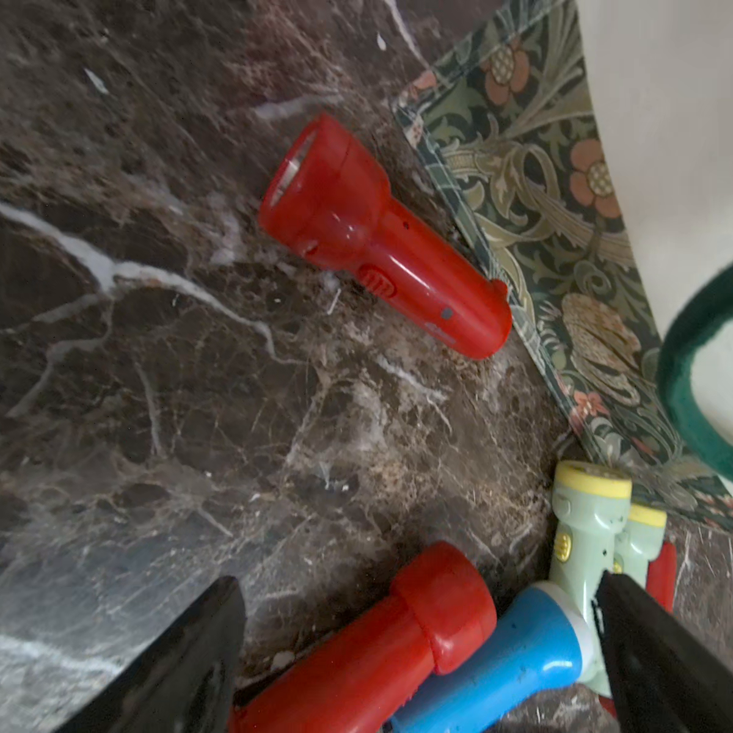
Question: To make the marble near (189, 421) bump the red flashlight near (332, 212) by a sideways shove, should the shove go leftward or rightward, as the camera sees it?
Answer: rightward

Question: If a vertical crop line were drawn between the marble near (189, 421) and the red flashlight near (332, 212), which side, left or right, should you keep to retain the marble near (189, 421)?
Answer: left

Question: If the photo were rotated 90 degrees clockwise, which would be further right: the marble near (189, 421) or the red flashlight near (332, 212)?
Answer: the red flashlight

